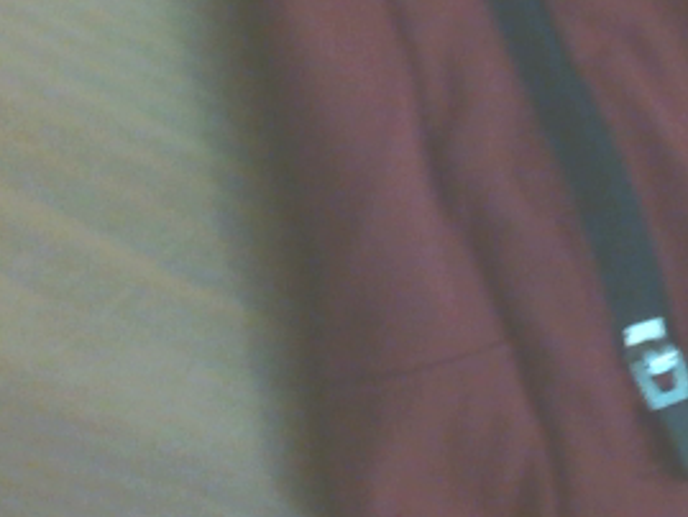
How far away does pixel (277, 259) sit from the point where this was shot (centimeters)?
19.8

Pixel (185, 252) is how far from the camera (centimeters)?
19.3

Estimate the true distance between pixel (410, 415) and pixel (19, 346). Answer in centimeters.
4.7

Tell me the distance between pixel (121, 98) and pixel (277, 259). Answer in centimeters.
2.8

In this picture, how far from the camera is pixel (410, 415) (centimeters)?
19.3

Depth estimate for pixel (19, 346), please. Answer in centimeters.
18.2

How far does pixel (121, 98) lie from the point of view of this shot (centimeters)?
19.0

Less than 8 cm between the lens and pixel (239, 198)? Write 1 for yes and 0 for no.
0

